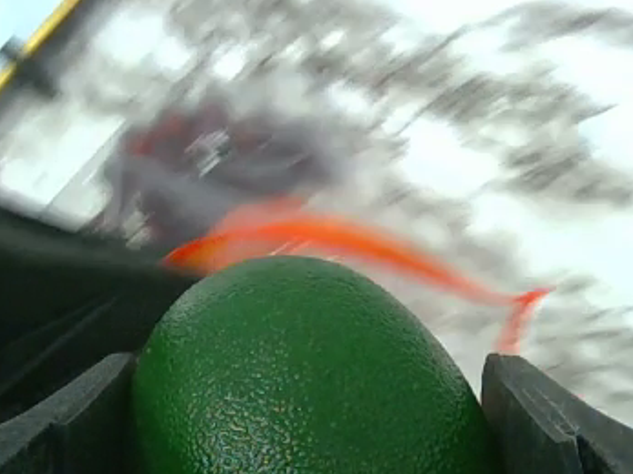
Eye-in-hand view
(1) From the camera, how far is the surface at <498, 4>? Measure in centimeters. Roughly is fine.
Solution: Roughly 40 centimeters.
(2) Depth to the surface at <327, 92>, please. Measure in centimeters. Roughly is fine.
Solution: The surface at <327, 92> sits about 42 centimeters away.
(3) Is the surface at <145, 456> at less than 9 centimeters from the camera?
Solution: No
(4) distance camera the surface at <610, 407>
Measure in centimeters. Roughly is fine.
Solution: Roughly 30 centimeters from the viewpoint.
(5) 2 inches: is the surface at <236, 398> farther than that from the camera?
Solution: Yes
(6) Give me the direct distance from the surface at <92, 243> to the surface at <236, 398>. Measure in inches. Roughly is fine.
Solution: 5 inches or so.
